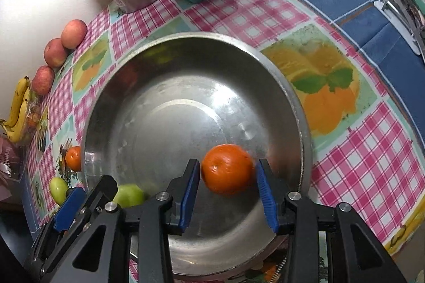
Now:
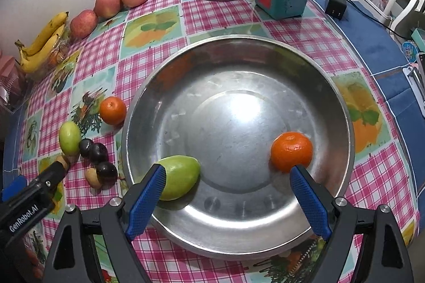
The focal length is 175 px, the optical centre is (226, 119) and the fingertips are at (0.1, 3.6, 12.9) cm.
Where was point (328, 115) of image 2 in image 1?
[268, 101]
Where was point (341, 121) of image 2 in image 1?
[284, 103]
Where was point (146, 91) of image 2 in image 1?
[88, 135]
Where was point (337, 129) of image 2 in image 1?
[282, 114]
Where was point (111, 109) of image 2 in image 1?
[73, 159]
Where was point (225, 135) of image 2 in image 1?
[164, 155]
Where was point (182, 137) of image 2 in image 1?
[130, 168]
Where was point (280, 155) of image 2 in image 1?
[208, 178]
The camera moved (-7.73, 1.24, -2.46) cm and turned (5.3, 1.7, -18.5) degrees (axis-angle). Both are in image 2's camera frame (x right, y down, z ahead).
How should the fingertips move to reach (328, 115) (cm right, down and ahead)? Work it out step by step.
Match in image 1: (268, 101)
Lens distortion: too large to triangulate
Depth: about 16.5 cm
Right of the camera: about 10.9 cm
Down from the camera: about -0.4 cm
Offset = (right, down, depth) - fingertips = (10.9, -0.4, 16.5) - (0.1, 3.6, 12.9) = (10.8, -4.0, 3.6) cm
Between the fingers? no
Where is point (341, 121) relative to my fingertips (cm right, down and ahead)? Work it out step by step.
Match in image 1: (284, 103)
Lens distortion: too large to triangulate
Depth: about 15.0 cm
Right of the camera: about 11.7 cm
Down from the camera: about 0.3 cm
Offset = (right, down, depth) - fingertips = (11.7, 0.3, 15.0) - (0.1, 3.6, 12.9) = (11.6, -3.3, 2.1) cm
Between the fingers? no
